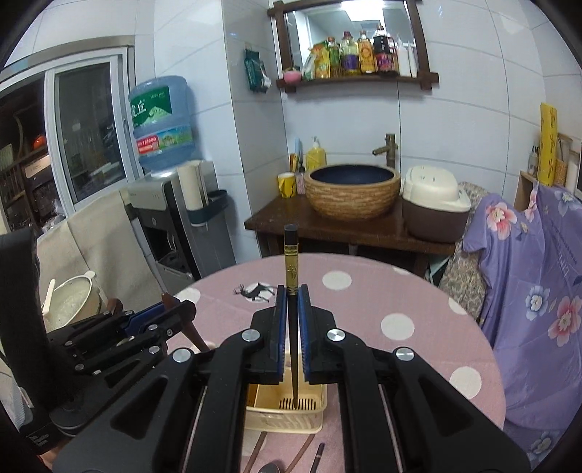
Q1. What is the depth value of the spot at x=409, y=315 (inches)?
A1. 15.6 inches.

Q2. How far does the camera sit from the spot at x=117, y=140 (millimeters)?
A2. 761 millimeters.

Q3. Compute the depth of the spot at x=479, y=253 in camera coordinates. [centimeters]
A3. 51.7 centimeters.

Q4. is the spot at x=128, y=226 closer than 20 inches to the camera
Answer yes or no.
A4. No.

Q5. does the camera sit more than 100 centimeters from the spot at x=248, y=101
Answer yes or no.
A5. No.

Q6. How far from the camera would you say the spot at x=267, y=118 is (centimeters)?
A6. 94.8 centimeters.

